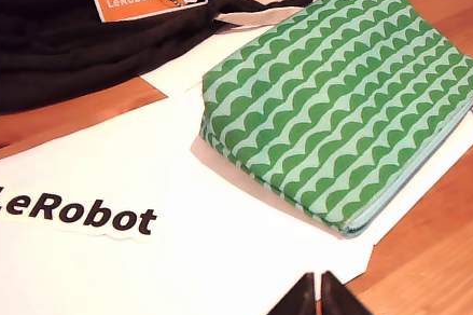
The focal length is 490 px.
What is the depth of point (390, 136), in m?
0.336
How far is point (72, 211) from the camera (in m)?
0.317
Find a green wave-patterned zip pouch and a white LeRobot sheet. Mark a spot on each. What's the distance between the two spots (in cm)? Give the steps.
Green wave-patterned zip pouch: pixel (348, 94), depth ≈ 34.0 cm
White LeRobot sheet: pixel (91, 283), depth ≈ 28.5 cm
Offset in the image plane ≈ 19.6 cm
Depth offset = 34.0 - 28.5 = 5.5 cm
Straight-line distance = √(offset in the image plane² + depth offset²) = √(19.6² + 5.5²) = 20.4 cm
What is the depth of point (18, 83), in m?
0.370
